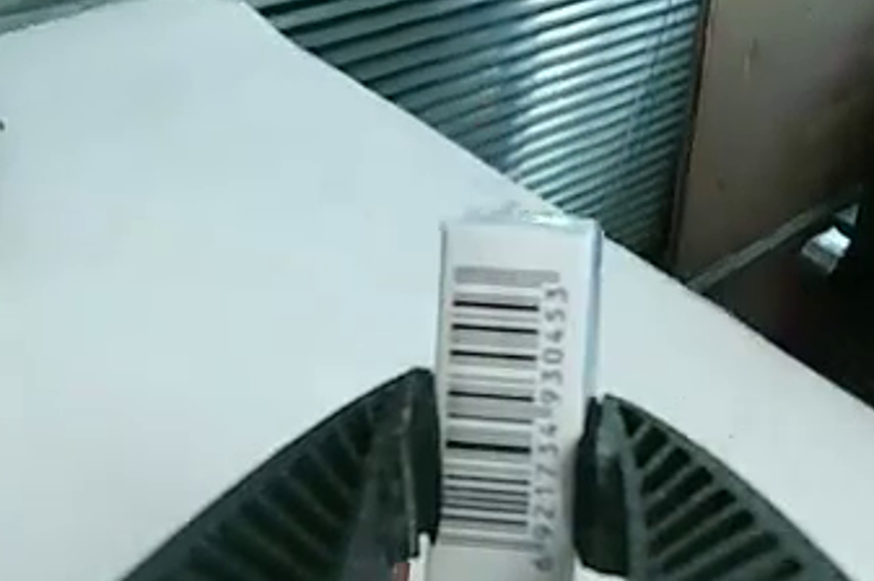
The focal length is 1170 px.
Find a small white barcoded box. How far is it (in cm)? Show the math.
Pixel: (517, 271)
Edges: (441, 510), (571, 517)
Size in the image = √((571 - 441)² + (517 - 510)²) = 130 px
Actual size ≈ 1.6 cm
Depth = focal length · actual size / size in the image = 1170 · 1.6 / 130 = 14.4 cm
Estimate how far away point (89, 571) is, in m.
0.40
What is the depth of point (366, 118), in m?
0.68
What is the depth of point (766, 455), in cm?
50.4
